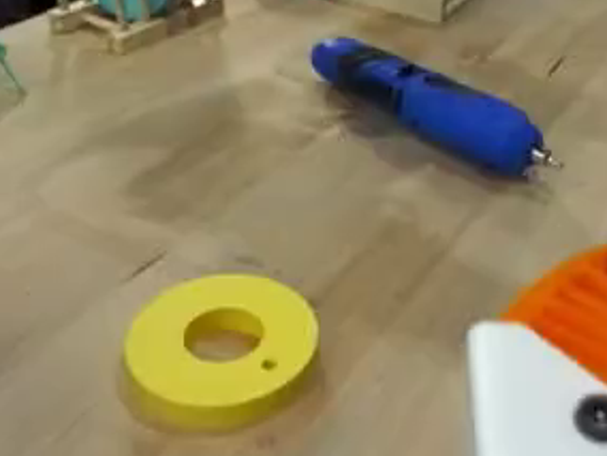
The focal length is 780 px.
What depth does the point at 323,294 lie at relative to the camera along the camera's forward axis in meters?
0.425

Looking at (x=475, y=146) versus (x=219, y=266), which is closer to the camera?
(x=219, y=266)

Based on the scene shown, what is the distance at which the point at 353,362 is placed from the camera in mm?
384

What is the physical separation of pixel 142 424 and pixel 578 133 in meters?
0.374

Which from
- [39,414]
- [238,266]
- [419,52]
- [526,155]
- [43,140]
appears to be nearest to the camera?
[39,414]

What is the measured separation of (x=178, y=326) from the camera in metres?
0.387

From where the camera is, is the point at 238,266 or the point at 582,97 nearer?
the point at 238,266

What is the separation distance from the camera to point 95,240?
0.472m

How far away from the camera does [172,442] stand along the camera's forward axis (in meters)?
0.352

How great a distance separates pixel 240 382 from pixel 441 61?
0.401 metres

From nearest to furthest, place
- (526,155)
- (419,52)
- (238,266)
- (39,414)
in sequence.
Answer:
(39,414), (238,266), (526,155), (419,52)

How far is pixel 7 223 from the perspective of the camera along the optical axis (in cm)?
48.8

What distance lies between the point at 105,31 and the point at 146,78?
0.319 feet

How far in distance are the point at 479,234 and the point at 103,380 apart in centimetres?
22.4

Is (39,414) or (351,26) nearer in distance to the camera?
(39,414)

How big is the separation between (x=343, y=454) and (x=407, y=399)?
42mm

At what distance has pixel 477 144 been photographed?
0.506 meters

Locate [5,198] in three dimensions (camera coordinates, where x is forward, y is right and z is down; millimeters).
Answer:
(509, -177, -18)

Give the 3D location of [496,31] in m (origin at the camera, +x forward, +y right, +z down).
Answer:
(0.720, 0.183, -0.187)

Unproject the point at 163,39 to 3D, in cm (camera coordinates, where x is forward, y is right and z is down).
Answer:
(70.7, -11.9, -16.4)

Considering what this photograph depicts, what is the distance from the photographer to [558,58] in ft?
2.181

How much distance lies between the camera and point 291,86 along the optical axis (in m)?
0.628

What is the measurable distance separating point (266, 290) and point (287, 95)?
252 millimetres
